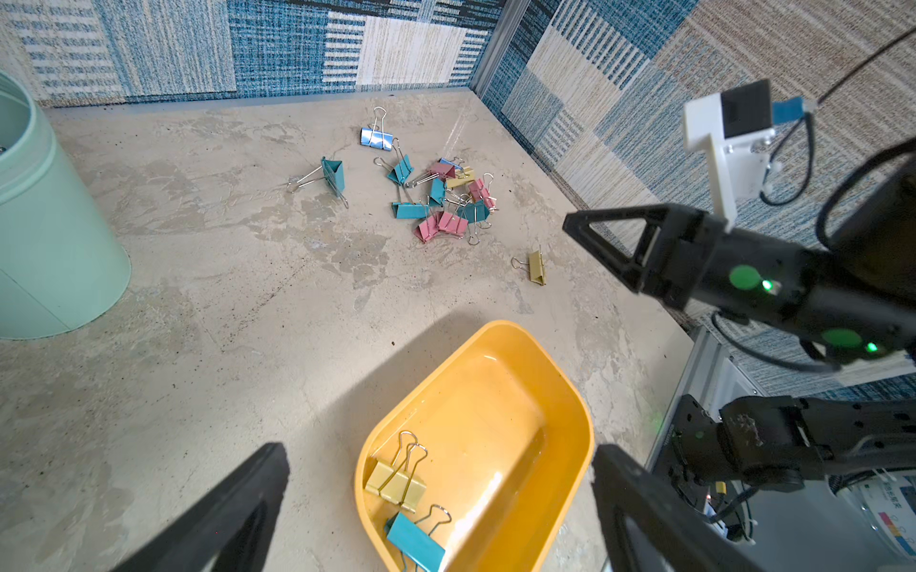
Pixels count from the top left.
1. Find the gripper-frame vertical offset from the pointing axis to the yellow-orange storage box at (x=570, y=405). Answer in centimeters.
Down: 19.6 cm
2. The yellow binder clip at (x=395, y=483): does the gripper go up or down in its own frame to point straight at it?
Down
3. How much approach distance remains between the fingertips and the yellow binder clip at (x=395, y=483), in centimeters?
12.0 cm
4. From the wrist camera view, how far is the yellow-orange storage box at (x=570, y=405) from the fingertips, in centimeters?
31.3 cm
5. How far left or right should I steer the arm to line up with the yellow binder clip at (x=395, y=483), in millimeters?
Left: 44 mm
